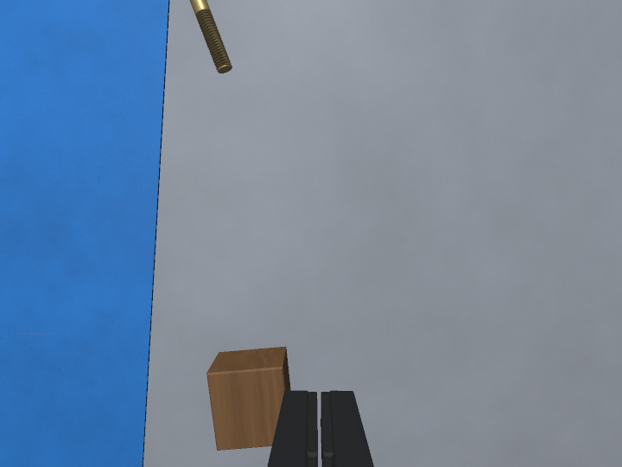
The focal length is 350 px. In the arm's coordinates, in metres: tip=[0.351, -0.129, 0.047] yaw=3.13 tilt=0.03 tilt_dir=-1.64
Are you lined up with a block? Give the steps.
Block: pixel (247, 396)
Going straight down, the gripper lands at: (316, 295)
Error right in the image ≈ -0.034 m
Error up in the image ≈ -0.044 m
Image right, in the arm's axes = (cos(yaw), sin(yaw)) = (cos(3.13), sin(3.13)) = (-1.000, 0.012)
Image up, in the arm's axes = (-sin(yaw), cos(yaw)) = (-0.012, -1.000)
Move = error right * image right + error up * image up = -0.034 * (-1.000, 0.012) + (-0.044) * (-0.012, -1.000) = (0.035, 0.044) m
Target = tip + move = (0.351, -0.129) + (0.035, 0.044) = (0.386, -0.085) m
Length of the move = sqrt(0.035^2 + 0.044^2) = 0.056 m
Lined up (within 0.02 m)? 0.056 >= 0.02, so no
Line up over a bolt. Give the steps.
Bolt: pixel (212, 35)
Going straight down, the gripper lands at: (316, 295)
Error right in the image ≈ -0.052 m
Error up in the image ≈ 0.131 m
Image right, in the arm's axes = (cos(yaw), sin(yaw)) = (cos(3.13), sin(3.13)) = (-1.000, 0.012)
Image up, in the arm's axes = (-sin(yaw), cos(yaw)) = (-0.012, -1.000)
Move = error right * image right + error up * image up = -0.052 * (-1.000, 0.012) + 0.131 * (-0.012, -1.000) = (0.050, -0.132) m
Target = tip + move = (0.351, -0.129) + (0.050, -0.132) = (0.401, -0.261) m
Length of the move = sqrt(0.050^2 + (-0.132)^2) = 0.141 m
Lined up already (within 0.02 m)? 0.141 >= 0.02, so no
